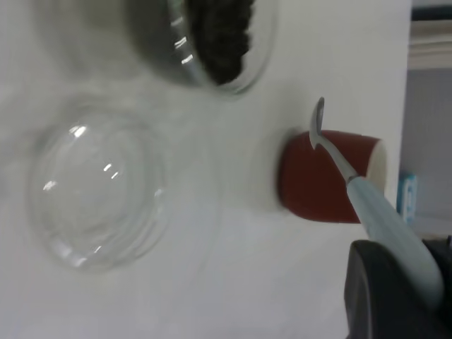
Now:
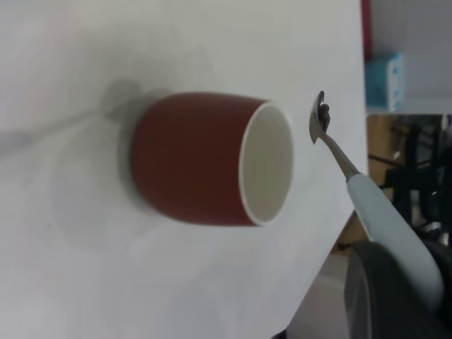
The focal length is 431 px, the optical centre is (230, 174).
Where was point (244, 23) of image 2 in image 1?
[340, 103]
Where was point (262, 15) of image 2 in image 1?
[349, 101]
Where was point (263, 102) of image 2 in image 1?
[379, 139]
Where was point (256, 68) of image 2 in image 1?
hidden
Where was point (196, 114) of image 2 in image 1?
[336, 138]
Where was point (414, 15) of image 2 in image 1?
[430, 144]
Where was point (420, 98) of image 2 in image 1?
[431, 217]
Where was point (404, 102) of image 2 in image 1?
[416, 219]
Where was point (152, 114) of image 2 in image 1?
[301, 136]
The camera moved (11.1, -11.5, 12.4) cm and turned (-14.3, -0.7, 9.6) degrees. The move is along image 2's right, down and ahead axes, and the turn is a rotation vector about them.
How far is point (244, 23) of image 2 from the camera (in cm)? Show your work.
Match in image 1: (340, 103)
Lens distortion: small
Corrected for the turn = (340, 103) rotated by (14.3, 0.7, -9.6) degrees = (331, -35)
Parallax in x = 331 - 244 = 87 px
Pixels from centre = 331 - 230 = 101 px
Depth = (focal length * move right - pixels from centre * move ahead) / parallax = (431 * 11.1 - 101 * 12.4) / 87 = (4784.1 - 1252.4) / 87 = 3531.7 / 87 = 40.6 cm
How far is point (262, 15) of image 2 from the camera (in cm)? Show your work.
Match in image 1: (349, 101)
Lens distortion: small
Corrected for the turn = (349, 101) rotated by (14.3, 0.7, -9.6) degrees = (340, -39)
Parallax in x = 340 - 262 = 78 px
Pixels from centre = 340 - 230 = 110 px
Depth = (focal length * move right - pixels from centre * move ahead) / parallax = (431 * 11.1 - 110 * 12.4) / 78 = (4784.1 - 1364) / 78 = 3420.1 / 78 = 43.8 cm
